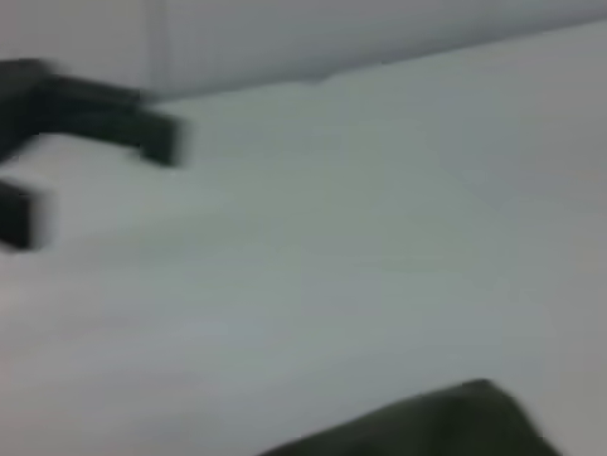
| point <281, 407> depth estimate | 38.8 cm. |
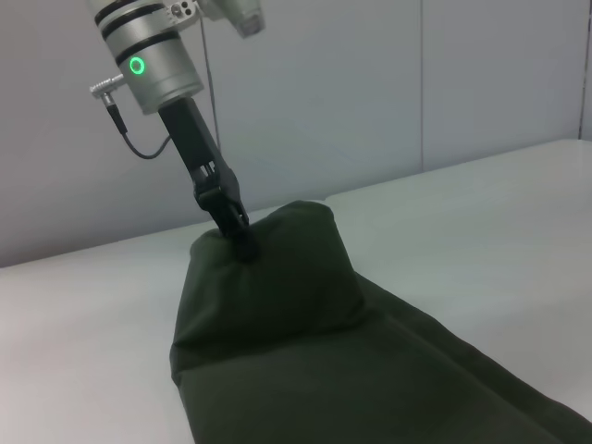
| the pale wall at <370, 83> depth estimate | 95.8 cm. |
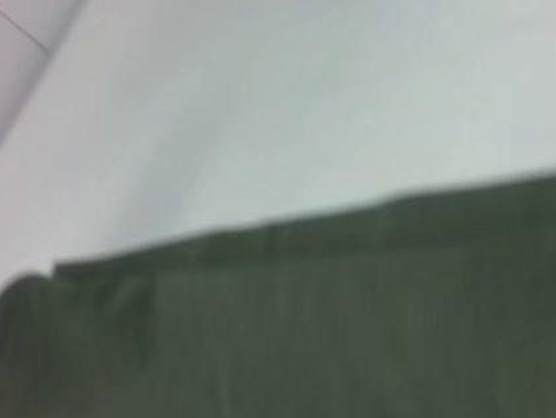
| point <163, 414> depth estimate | 45.1 cm. |
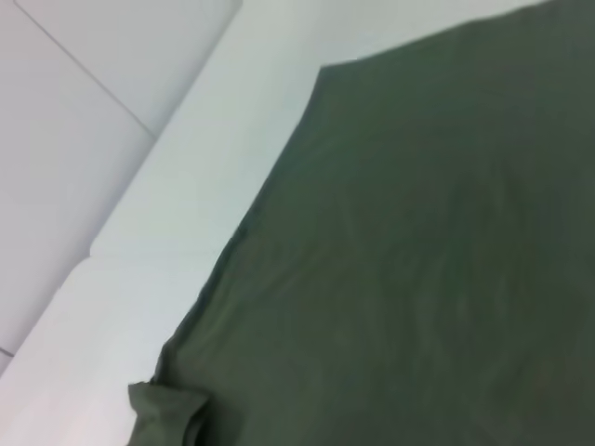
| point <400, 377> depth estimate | 36.0 cm. |
